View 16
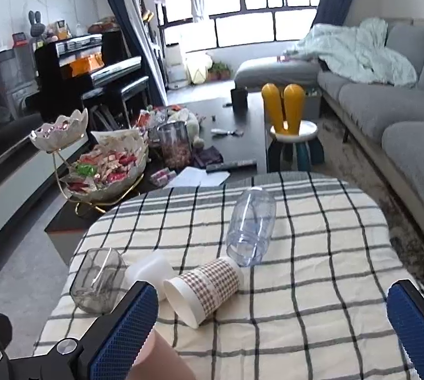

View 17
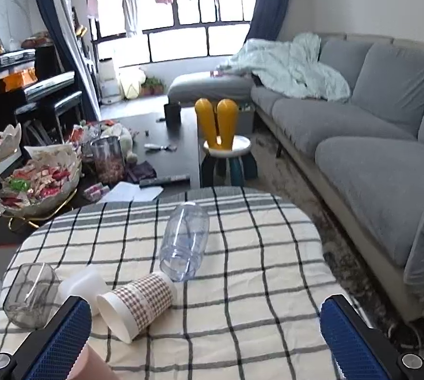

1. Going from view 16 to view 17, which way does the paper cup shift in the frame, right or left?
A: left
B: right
A
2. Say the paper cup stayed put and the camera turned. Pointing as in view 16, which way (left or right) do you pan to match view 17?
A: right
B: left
A
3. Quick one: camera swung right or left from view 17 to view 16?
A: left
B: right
A
